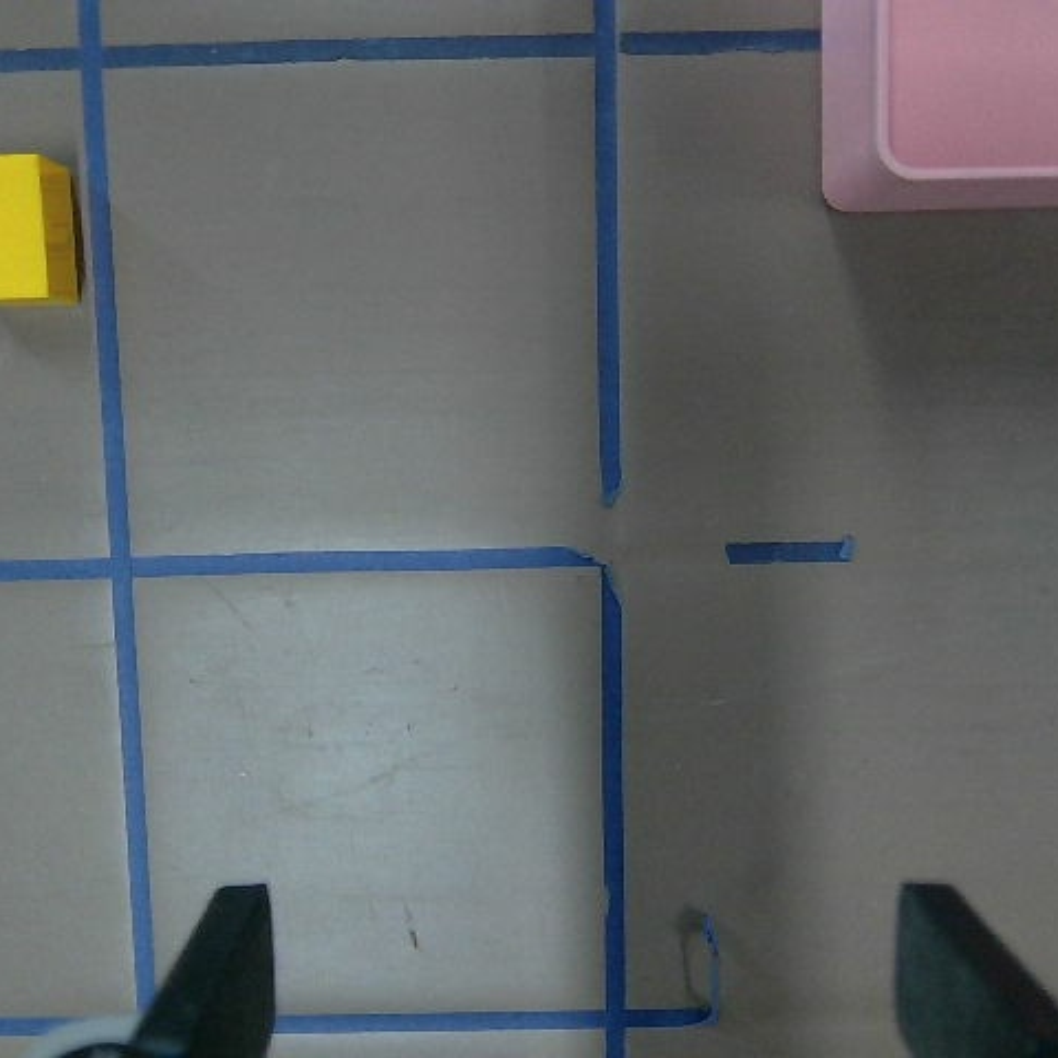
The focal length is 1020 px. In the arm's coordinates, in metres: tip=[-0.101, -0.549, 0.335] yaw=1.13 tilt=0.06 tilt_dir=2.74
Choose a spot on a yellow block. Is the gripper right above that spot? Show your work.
Yellow block: at (7, 228)
Where the gripper would land: (545, 610)
Gap right in the picture ≈ -0.238 m
Gap up in the picture ≈ 0.182 m
Picture right, in the arm's axes = (cos(yaw), sin(yaw)) = (cos(1.13), sin(1.13)) = (0.427, 0.904)
Picture up, in the arm's axes = (-sin(yaw), cos(yaw)) = (-0.904, 0.427)
Move = gap right × picture right + gap up × picture up = -0.238 × (0.427, 0.904) + 0.182 × (-0.904, 0.427) = (-0.266, -0.137) m
Goal = tip + move = (-0.101, -0.549) + (-0.266, -0.137) = (-0.367, -0.686) m
Distance to move = √((-0.266)² + (-0.137)²) = 0.299 m
Lined up (within 0.02 m)? 0.299 ≥ 0.02, so no
